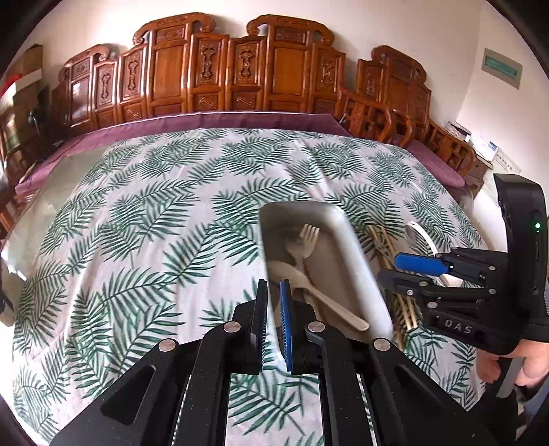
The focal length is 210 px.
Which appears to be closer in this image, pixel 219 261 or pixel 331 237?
pixel 219 261

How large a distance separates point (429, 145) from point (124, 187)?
183.9 centimetres

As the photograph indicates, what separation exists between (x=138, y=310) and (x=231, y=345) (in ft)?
0.691

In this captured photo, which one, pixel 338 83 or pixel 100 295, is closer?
pixel 100 295

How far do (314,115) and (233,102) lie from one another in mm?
480

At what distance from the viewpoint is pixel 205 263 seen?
271 millimetres

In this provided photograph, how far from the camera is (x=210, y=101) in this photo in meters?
1.011

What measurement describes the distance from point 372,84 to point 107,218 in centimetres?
155.5

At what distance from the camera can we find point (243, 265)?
277 mm

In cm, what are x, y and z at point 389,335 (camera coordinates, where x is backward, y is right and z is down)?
(-17.7, 12.0, 10.6)

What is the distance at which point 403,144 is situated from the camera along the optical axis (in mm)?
771

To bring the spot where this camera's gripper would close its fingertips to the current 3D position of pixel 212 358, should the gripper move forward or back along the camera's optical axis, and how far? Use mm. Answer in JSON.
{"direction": "back", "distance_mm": 69}

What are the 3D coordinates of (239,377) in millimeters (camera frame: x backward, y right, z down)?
(-182, -36, 151)

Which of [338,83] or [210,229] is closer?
[210,229]

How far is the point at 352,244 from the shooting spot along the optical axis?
26.4 centimetres

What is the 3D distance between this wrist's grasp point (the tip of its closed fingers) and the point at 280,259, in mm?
153

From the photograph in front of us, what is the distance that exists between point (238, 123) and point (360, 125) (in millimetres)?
603

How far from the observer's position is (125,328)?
191 millimetres

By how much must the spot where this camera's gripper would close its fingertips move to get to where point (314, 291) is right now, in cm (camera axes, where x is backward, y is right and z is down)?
(-11.2, 4.8, 3.5)

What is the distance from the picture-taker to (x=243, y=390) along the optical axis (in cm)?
17.2

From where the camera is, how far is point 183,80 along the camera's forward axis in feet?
2.930

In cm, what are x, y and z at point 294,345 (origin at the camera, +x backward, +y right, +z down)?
(-7.4, 0.8, 4.3)

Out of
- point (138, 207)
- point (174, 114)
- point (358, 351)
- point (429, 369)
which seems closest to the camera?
point (358, 351)

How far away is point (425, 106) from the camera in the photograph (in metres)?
1.108

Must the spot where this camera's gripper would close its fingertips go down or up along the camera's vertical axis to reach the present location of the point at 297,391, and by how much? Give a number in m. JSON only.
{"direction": "down", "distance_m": 0.132}

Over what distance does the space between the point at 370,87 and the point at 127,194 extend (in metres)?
1.475

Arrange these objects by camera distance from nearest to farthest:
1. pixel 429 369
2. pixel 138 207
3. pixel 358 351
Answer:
pixel 358 351 → pixel 429 369 → pixel 138 207
